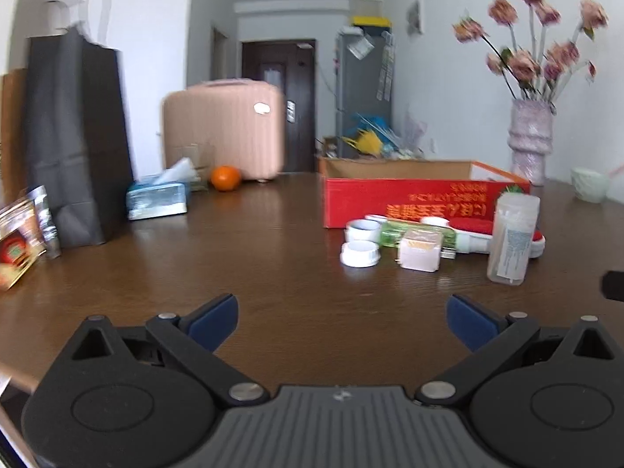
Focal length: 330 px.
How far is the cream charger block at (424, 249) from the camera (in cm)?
33.8
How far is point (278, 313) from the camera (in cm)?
25.2
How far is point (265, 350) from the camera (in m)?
0.208
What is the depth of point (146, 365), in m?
0.060
